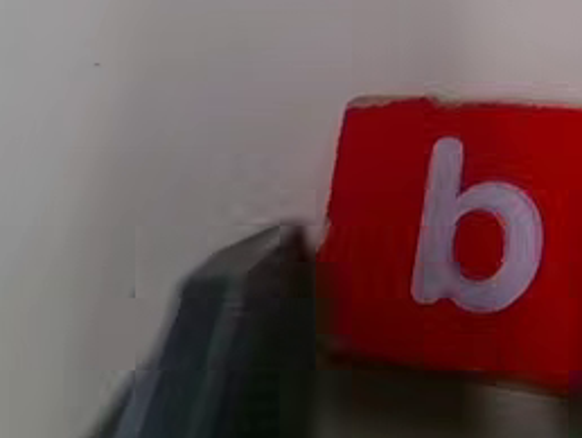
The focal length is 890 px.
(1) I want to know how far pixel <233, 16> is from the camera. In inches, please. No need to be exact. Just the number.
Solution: 5
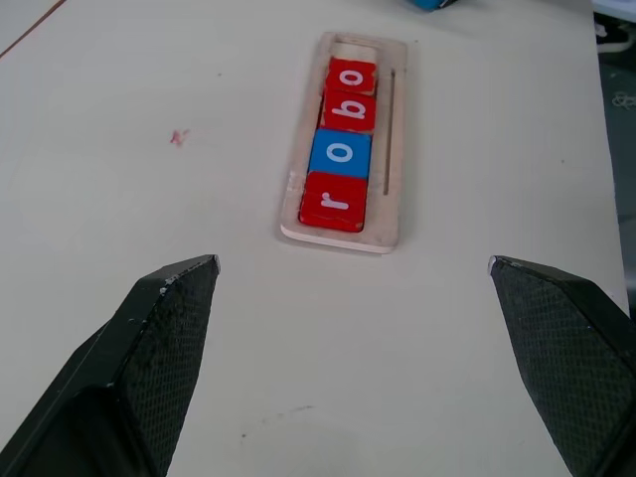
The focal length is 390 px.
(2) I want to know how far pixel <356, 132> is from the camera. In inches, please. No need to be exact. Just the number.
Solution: 9
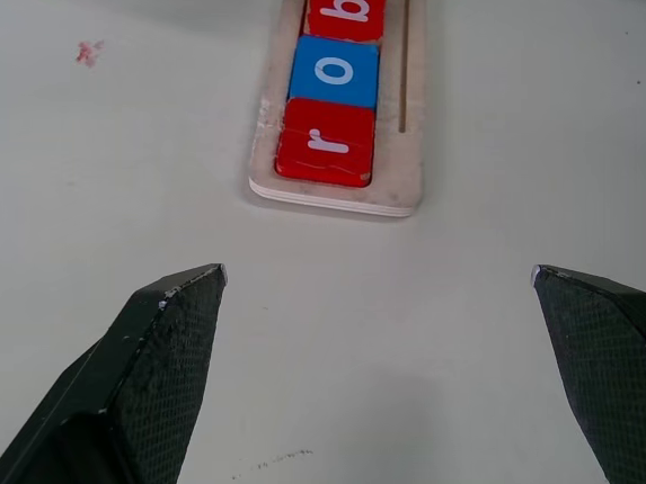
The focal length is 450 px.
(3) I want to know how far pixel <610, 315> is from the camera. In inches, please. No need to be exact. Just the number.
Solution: 3
